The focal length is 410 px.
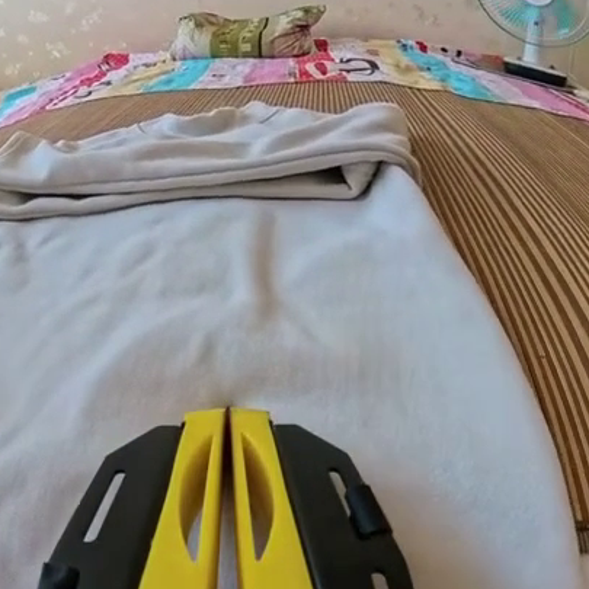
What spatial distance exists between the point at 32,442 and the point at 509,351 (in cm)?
24.3

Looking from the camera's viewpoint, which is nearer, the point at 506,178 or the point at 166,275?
the point at 166,275

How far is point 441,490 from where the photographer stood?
0.144 m

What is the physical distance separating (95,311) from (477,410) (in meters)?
0.220

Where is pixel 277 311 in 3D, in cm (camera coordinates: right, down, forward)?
(-1.0, 0.9, 22.9)

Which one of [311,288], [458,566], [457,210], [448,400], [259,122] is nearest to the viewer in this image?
[458,566]

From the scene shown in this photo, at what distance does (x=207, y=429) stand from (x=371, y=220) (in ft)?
0.777

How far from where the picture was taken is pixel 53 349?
0.689 feet

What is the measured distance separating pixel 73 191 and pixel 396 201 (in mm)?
278

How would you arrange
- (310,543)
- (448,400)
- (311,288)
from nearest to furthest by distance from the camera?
1. (310,543)
2. (448,400)
3. (311,288)

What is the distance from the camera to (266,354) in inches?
8.02

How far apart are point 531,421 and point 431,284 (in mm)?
99

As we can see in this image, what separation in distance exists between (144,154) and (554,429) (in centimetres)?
38.2

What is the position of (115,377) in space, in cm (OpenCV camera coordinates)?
(-9.1, 3.9, 19.1)

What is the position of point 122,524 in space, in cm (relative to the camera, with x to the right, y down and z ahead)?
(-3.4, 4.5, 6.7)

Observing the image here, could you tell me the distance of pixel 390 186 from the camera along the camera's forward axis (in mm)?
330

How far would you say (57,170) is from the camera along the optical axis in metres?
0.354

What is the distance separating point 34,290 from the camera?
260mm

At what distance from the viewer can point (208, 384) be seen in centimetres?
18.6

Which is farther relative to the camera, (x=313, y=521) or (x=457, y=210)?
(x=457, y=210)

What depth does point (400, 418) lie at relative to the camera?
6.79 inches

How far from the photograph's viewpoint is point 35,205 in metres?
0.345

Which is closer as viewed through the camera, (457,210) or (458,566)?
(458,566)
